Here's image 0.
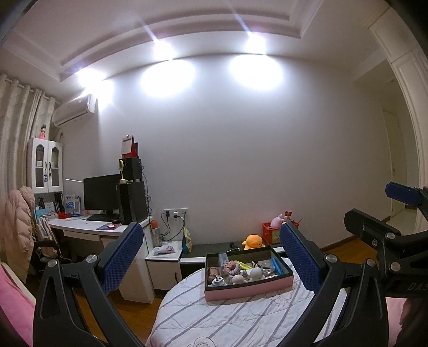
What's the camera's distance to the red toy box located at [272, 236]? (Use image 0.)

About 1.36 m

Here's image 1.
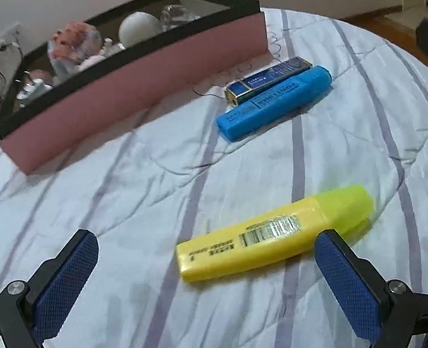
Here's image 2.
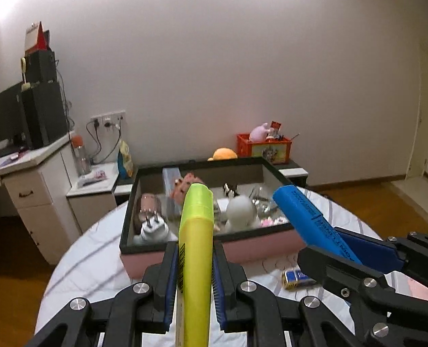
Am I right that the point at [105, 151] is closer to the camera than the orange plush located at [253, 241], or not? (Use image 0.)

No

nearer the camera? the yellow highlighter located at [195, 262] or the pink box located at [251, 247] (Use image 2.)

The yellow highlighter

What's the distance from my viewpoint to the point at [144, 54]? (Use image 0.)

About 1.43 m

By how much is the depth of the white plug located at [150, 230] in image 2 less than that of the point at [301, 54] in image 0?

1.27 m

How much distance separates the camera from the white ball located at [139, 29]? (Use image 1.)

About 0.21 m

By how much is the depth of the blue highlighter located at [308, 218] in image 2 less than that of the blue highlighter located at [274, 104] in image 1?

0.07 m

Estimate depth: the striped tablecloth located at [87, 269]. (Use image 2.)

About 0.24 m

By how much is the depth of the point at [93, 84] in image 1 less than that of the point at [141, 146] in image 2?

1.15 m

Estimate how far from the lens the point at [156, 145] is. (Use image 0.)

About 1.61 m

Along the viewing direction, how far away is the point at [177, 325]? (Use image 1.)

About 0.11 m

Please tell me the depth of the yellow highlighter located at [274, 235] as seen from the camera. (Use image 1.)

About 0.12 m

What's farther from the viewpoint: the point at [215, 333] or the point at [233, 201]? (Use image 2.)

The point at [233, 201]

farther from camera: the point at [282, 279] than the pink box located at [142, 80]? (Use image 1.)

No

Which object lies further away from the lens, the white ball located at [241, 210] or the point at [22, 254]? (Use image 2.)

The point at [22, 254]

